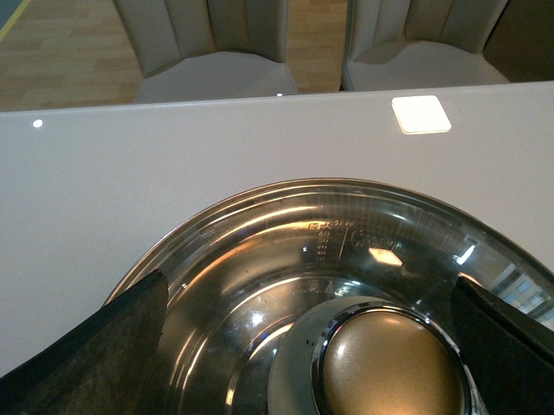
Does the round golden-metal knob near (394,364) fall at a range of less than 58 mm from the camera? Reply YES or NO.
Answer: NO.
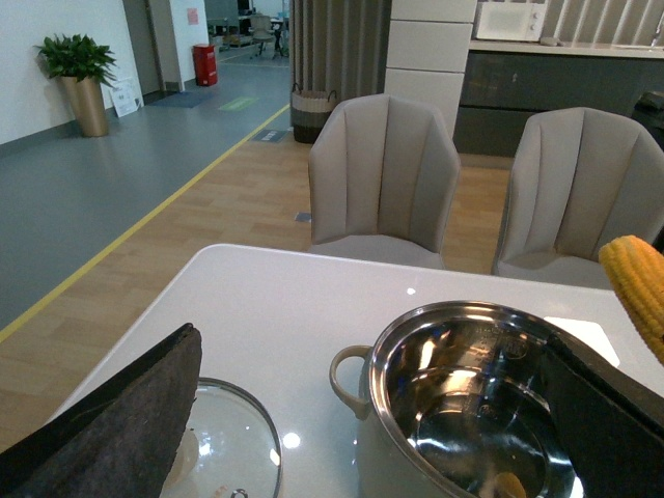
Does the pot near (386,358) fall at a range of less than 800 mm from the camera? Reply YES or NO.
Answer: YES.
